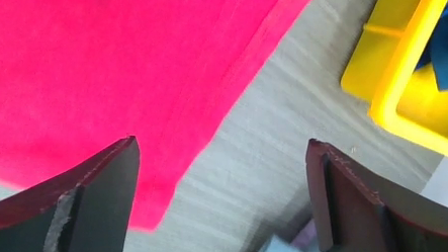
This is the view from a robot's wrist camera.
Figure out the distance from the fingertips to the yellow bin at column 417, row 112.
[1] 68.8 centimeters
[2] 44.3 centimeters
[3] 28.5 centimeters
3
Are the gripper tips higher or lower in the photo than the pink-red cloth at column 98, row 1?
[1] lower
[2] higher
1
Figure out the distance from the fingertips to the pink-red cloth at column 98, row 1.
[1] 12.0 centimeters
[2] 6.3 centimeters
1
